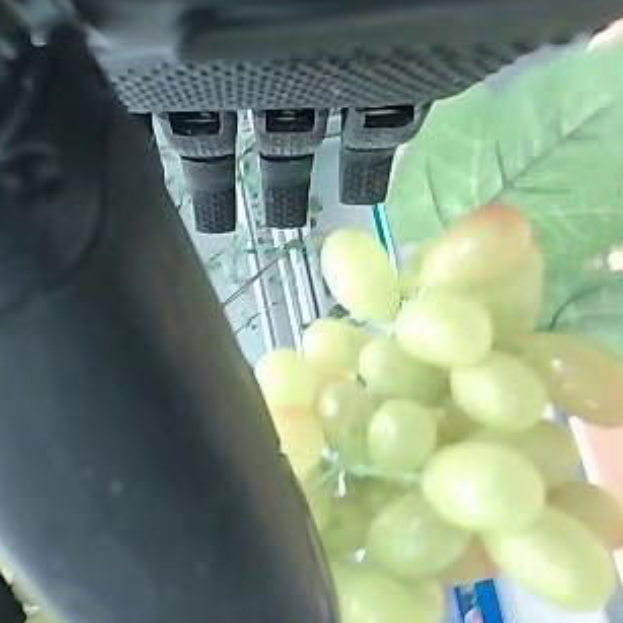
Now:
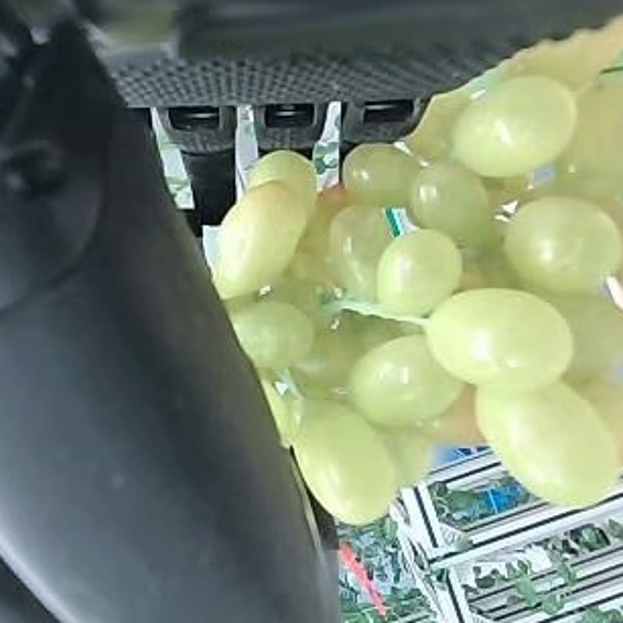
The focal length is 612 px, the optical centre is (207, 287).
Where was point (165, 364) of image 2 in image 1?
on the gripper
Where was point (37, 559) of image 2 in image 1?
on the gripper
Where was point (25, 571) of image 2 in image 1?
on the gripper
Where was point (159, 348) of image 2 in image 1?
on the gripper
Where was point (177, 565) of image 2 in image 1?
moved
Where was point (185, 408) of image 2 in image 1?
on the gripper
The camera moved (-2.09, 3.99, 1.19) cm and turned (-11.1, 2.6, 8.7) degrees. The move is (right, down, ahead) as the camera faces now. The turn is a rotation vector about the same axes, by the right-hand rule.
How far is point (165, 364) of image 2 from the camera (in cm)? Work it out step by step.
In image 1: it moves with the camera, so can't triangulate
Depth by eye ≈ 6.3 cm
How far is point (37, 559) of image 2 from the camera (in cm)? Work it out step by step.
In image 1: it moves with the camera, so can't triangulate
Depth by eye ≈ 6.9 cm
